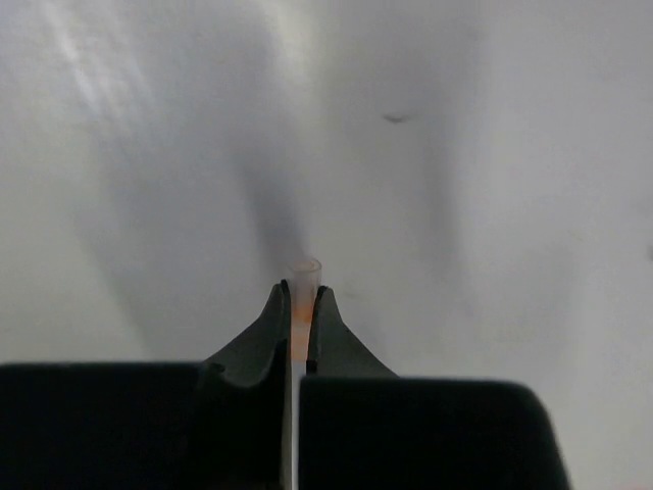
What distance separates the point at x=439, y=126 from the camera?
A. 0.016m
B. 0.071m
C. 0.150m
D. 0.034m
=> C.
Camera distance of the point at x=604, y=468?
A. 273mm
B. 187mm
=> A.
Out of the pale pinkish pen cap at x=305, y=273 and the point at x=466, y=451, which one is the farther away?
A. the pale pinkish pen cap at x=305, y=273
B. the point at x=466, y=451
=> A.
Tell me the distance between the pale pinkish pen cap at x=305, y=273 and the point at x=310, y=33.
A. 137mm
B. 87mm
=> B.
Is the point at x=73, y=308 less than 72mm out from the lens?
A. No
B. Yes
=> A.
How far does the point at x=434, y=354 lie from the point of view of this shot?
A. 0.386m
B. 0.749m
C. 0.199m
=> C.
